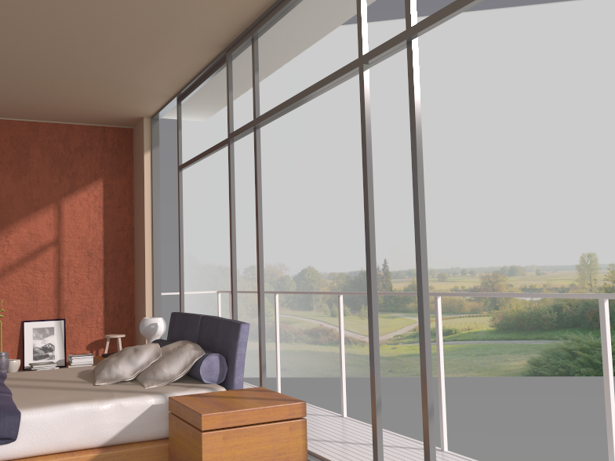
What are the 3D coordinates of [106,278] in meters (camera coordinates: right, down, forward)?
(-2.43, 0.58, 8.50)

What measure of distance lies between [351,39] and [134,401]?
22.8 metres

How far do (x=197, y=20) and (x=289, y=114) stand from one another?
20.5 m

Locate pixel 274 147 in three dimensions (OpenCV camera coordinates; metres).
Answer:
(-1.20, -3.08, 25.66)

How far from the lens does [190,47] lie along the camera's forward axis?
5828 millimetres

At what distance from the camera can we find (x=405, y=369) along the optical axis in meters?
24.0

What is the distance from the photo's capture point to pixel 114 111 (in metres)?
7.96

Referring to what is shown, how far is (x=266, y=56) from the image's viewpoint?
6109 millimetres

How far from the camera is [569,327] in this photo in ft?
74.9

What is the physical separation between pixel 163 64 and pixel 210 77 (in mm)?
436

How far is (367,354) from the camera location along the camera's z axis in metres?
24.4

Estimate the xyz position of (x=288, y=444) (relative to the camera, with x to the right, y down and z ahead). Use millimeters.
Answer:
(-97, 1096, 3579)

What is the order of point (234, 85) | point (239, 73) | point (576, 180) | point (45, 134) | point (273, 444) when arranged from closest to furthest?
point (273, 444) → point (239, 73) → point (234, 85) → point (45, 134) → point (576, 180)

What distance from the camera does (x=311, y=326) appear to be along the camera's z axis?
2494cm

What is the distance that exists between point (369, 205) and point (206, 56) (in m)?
2.96

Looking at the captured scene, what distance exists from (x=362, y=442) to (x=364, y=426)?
0.52 metres

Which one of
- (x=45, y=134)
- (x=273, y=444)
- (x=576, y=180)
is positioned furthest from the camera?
(x=576, y=180)

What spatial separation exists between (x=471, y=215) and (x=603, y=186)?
14.5ft

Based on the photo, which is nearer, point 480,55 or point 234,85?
point 234,85

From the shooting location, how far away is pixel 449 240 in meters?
23.9

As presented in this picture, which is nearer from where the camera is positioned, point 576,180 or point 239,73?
point 239,73

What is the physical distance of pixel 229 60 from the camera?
585cm
